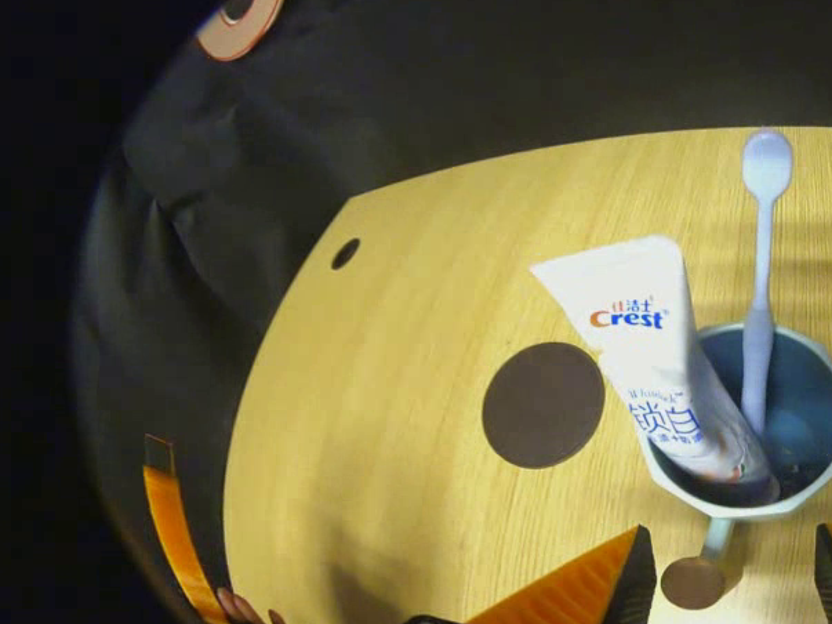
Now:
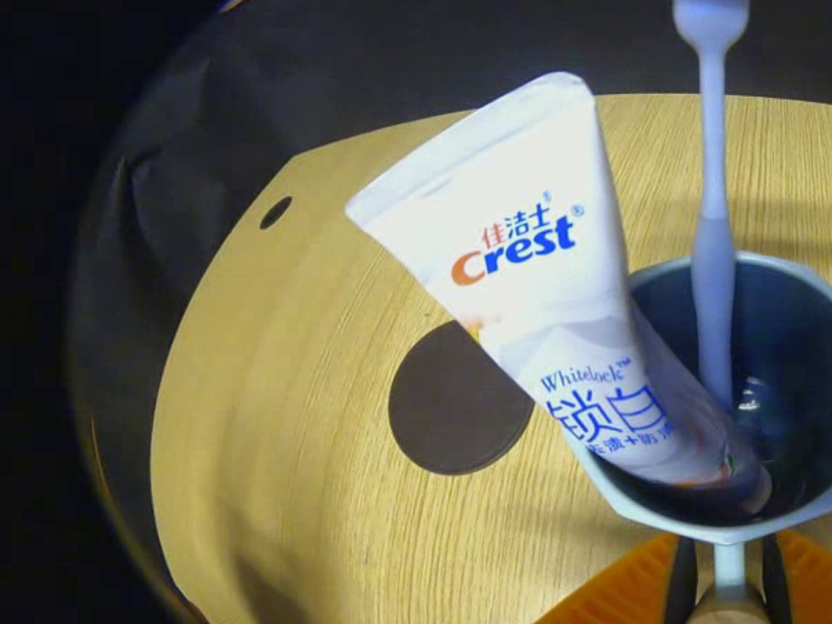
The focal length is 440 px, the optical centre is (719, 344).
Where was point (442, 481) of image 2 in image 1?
[530, 473]
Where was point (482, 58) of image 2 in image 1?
[519, 107]
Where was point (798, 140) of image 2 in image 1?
[810, 166]
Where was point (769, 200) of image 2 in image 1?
[785, 228]
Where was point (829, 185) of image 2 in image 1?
out of view
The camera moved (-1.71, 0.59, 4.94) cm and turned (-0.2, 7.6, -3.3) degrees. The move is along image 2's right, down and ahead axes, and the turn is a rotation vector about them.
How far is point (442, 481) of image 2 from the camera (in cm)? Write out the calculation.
Match in image 1: (530, 473)
Lens distortion: too large to triangulate
Estimated depth ≈ 16.9 cm
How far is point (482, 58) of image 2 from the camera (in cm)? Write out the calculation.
Match in image 1: (519, 107)
Lens distortion: too large to triangulate
Estimated depth ≈ 26.1 cm
